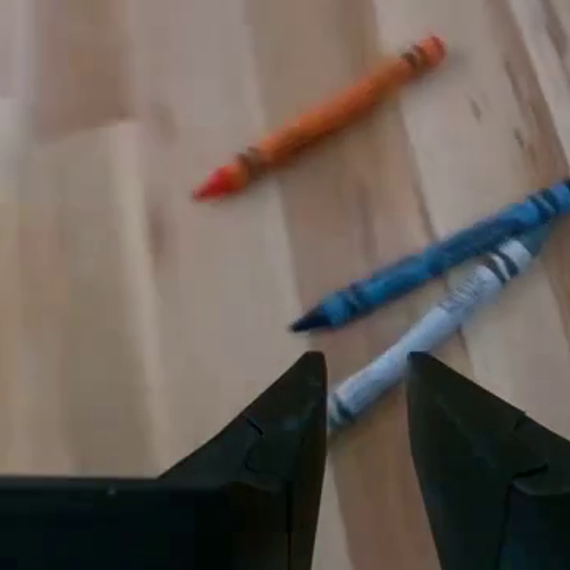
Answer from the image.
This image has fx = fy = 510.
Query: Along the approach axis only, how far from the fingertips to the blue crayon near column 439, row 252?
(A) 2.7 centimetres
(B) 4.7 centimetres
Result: (B)
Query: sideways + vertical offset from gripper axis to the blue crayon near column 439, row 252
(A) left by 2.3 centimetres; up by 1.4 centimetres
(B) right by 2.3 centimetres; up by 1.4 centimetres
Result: (B)
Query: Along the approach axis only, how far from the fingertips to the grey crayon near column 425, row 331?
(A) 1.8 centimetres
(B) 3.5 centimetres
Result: (B)
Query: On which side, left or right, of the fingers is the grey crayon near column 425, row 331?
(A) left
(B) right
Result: (B)
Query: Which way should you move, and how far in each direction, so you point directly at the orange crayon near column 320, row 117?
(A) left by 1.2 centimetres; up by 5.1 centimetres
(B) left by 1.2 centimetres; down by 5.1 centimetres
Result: (A)
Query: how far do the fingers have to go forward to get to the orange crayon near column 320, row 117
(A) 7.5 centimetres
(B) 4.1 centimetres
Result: (A)
